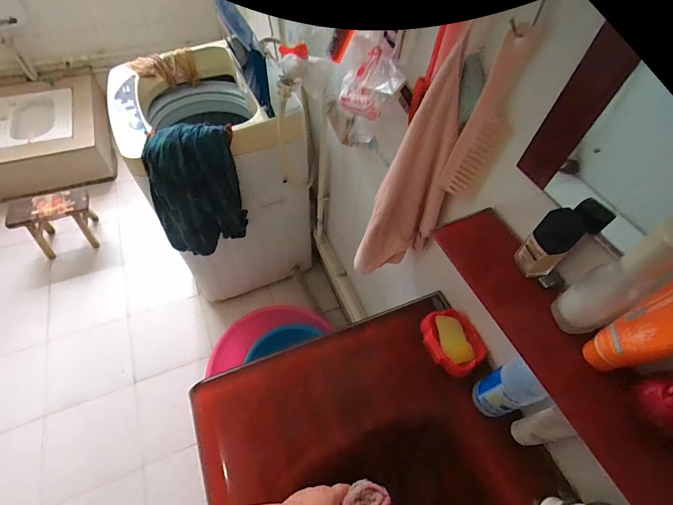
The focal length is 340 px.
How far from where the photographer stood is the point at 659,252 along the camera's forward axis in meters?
0.283

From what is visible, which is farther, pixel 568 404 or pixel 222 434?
pixel 222 434

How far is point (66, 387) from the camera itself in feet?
4.586

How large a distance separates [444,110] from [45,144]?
7.447ft

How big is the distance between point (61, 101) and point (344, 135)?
7.157 ft

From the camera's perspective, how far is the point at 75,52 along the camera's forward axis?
6.898 feet

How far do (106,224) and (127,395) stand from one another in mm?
959

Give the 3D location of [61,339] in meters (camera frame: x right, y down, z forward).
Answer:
(-1.221, 0.386, 1.506)

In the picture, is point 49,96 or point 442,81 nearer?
point 442,81

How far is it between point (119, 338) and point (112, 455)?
47.8 centimetres

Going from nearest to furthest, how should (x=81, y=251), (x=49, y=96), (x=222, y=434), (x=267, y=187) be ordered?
(x=222, y=434), (x=267, y=187), (x=81, y=251), (x=49, y=96)

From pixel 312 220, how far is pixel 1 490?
1.427 m

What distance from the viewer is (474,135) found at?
0.473 metres

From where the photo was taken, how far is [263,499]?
53.6 cm

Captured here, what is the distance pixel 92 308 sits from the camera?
1584mm

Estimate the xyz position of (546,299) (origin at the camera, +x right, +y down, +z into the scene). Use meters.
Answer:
(0.263, 0.059, 0.425)

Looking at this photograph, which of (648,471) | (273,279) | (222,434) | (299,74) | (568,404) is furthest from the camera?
(273,279)

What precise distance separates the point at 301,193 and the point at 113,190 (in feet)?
4.719

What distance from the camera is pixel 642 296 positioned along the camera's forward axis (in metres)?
0.317

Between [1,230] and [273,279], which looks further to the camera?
[1,230]

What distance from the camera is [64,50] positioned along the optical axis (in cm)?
207.8

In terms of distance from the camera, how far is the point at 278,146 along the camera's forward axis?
100.0cm

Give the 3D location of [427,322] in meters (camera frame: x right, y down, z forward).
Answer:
(0.176, 0.136, 0.657)
